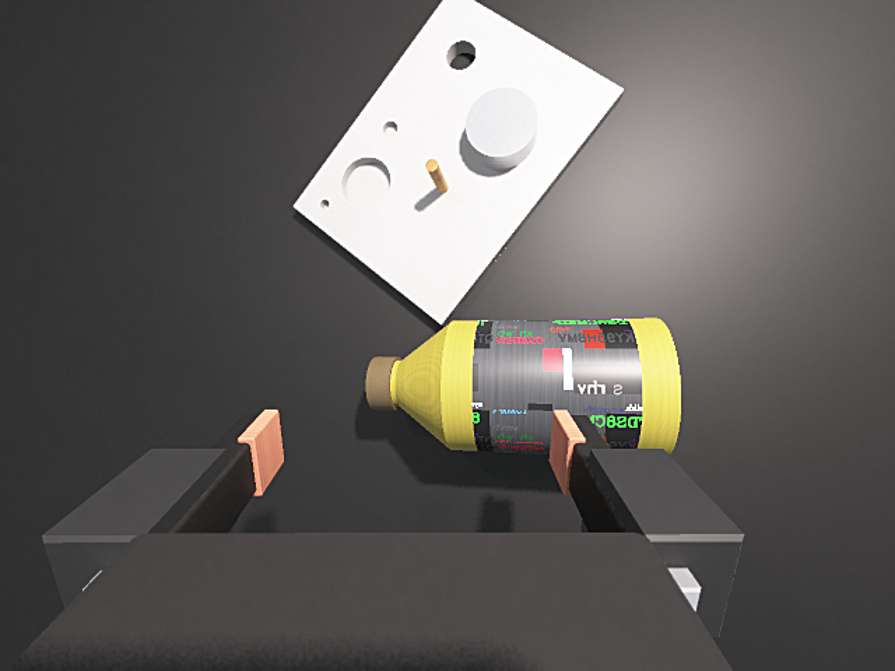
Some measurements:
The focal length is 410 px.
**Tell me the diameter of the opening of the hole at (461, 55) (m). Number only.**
0.020

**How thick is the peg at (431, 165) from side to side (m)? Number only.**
0.007

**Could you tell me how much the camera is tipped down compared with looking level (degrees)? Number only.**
78

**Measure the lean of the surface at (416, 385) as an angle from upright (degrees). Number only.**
53

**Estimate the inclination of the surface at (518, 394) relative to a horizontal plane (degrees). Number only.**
4

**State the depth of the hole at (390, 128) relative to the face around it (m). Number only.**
0.005

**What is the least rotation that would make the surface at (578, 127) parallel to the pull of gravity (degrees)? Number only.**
90

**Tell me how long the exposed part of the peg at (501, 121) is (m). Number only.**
0.015

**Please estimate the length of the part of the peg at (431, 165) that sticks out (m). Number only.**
0.031

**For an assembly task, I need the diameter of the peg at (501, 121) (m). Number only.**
0.042

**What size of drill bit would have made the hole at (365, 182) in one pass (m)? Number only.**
0.034

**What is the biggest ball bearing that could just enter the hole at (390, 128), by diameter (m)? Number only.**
0.010

